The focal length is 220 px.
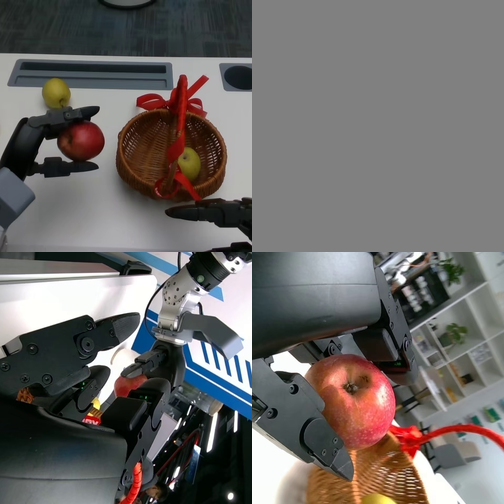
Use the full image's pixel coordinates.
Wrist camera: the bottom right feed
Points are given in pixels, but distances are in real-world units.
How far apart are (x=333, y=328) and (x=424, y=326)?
12.099 feet

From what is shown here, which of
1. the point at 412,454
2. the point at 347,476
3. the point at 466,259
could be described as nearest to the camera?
the point at 347,476

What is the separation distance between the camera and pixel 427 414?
370.1 cm

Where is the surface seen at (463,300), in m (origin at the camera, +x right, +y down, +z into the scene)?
(1.344, -1.227, 3.365)

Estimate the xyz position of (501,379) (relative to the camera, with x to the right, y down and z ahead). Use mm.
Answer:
(2066, 32, 3559)

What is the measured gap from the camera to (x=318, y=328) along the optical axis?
7.2 cm

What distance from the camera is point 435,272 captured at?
317.0cm

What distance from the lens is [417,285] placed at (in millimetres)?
3326

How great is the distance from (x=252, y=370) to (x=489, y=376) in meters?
4.115

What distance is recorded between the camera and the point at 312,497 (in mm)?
212

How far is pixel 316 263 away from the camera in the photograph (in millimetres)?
67

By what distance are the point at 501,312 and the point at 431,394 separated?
1.594 m

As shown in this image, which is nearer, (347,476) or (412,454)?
(347,476)

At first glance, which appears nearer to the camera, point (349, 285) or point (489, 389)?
point (349, 285)

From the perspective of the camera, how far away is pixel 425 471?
0.604 m

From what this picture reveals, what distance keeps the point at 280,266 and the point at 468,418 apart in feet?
12.101

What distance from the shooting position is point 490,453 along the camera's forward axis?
2736 millimetres
